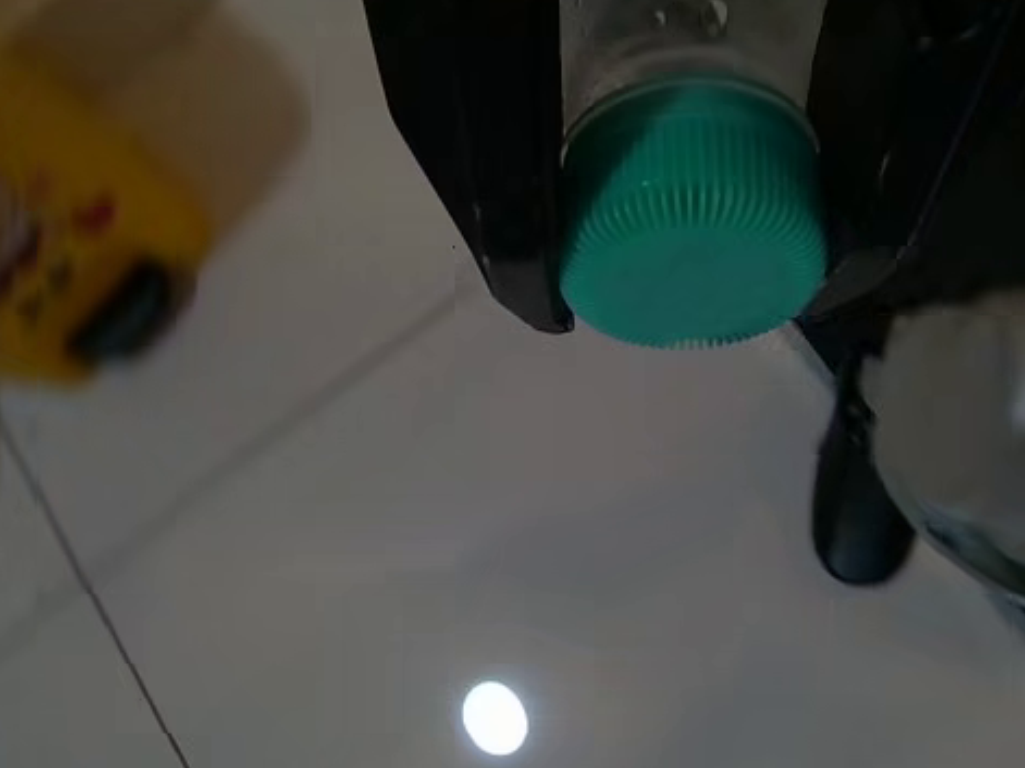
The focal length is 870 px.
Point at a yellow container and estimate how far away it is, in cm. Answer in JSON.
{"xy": [51, 246], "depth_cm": 50.4}
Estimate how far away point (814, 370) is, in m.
0.58
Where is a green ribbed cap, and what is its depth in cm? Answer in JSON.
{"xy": [697, 229], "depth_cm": 7.8}
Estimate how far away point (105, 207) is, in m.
0.52
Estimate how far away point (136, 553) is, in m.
0.64
